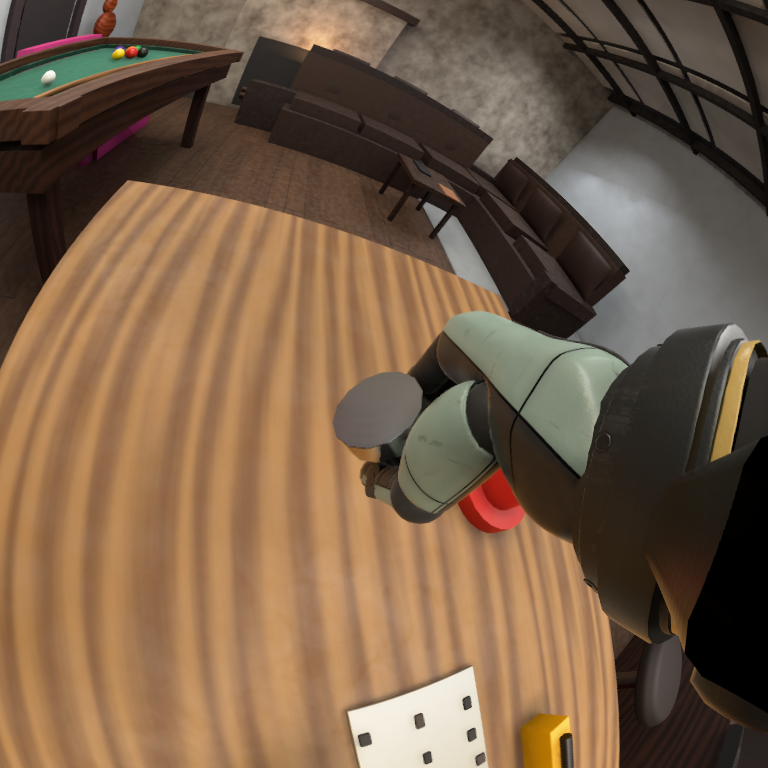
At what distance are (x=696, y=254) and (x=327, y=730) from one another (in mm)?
4515

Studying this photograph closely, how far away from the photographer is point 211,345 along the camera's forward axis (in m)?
0.30

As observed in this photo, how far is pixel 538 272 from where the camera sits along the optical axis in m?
2.62

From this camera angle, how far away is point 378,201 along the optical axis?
2752mm

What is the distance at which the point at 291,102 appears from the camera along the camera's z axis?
7.940 feet

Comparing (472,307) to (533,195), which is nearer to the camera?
(472,307)

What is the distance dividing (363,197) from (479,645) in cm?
309.8

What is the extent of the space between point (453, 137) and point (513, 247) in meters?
1.81

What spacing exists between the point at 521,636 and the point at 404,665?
0.17 meters

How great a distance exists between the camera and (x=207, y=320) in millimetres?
310

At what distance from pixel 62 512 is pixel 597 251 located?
360.9 centimetres

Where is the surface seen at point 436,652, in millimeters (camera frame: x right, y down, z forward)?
(50, 256, 239)

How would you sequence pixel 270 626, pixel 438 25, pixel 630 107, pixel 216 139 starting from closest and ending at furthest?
pixel 270 626 < pixel 216 139 < pixel 438 25 < pixel 630 107

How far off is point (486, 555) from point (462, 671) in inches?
5.40

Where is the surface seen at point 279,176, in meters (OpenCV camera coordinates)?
(-0.831, -1.651, 2.174)

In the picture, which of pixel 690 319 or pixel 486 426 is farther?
pixel 690 319

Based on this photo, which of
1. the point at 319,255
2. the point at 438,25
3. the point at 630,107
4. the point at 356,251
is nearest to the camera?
the point at 319,255

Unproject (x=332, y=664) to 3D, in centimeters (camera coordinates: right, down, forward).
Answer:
(-4.2, 22.7, 19.7)

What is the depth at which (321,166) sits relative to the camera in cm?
265.2

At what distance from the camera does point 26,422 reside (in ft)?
0.52

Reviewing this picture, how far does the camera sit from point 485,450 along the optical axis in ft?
0.29

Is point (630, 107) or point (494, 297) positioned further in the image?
point (630, 107)

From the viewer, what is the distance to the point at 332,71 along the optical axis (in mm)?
2359
